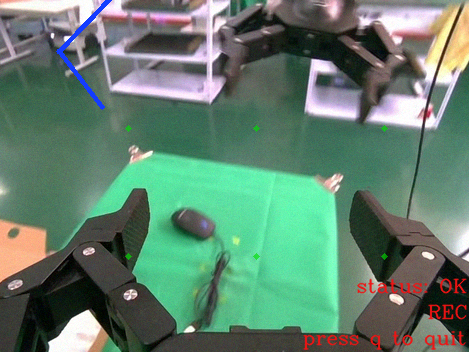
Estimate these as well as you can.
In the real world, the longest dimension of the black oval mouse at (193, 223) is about 9 cm.
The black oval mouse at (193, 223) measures 5 cm across.
